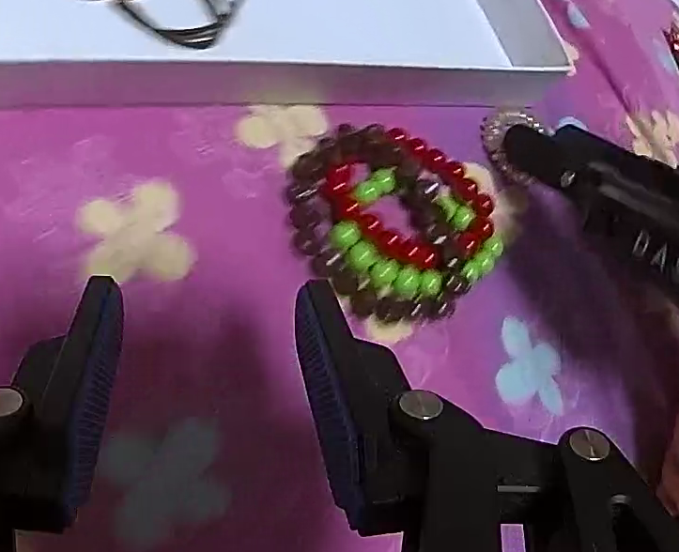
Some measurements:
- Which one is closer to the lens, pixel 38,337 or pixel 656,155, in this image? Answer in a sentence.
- That would be pixel 38,337.
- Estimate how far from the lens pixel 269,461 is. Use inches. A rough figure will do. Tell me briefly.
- 7 inches, roughly.
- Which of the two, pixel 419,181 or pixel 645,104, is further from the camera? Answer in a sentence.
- Pixel 645,104 is deeper.
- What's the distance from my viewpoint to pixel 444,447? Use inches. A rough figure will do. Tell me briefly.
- Roughly 3 inches from the viewpoint.
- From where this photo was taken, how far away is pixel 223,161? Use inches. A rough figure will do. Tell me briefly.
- Roughly 8 inches from the viewpoint.
